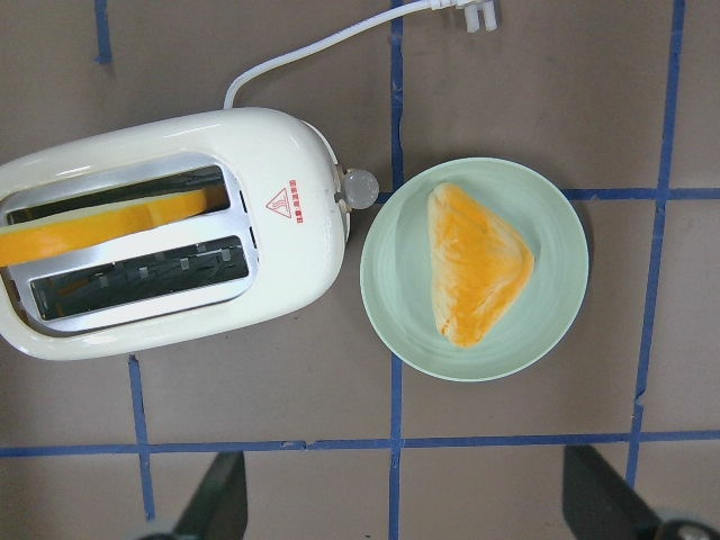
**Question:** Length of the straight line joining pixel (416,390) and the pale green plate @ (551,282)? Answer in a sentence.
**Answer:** The distance from pixel (416,390) to the pale green plate @ (551,282) is 0.160m.

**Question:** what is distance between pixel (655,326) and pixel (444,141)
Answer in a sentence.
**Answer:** Measured in 3D, the distance from pixel (655,326) to pixel (444,141) is 0.265m.

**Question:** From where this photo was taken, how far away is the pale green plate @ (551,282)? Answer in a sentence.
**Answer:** The distance between the lens and the pale green plate @ (551,282) is 0.465m.

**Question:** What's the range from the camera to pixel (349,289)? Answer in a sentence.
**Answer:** The estimated depth of pixel (349,289) from the camera is 0.473m.

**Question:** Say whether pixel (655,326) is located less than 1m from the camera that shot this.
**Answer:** Yes.

